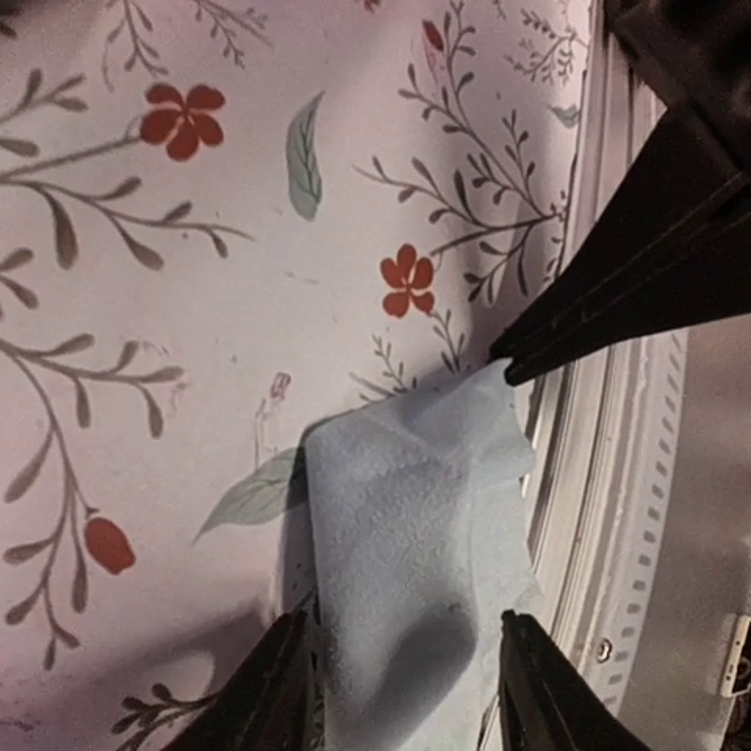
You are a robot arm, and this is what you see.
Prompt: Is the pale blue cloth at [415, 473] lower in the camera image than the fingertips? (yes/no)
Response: No.

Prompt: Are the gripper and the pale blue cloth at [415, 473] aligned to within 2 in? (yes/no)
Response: Yes.

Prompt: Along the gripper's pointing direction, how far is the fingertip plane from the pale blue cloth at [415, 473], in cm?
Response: Approx. 2.0 cm.

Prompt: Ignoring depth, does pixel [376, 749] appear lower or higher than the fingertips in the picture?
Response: Lower.

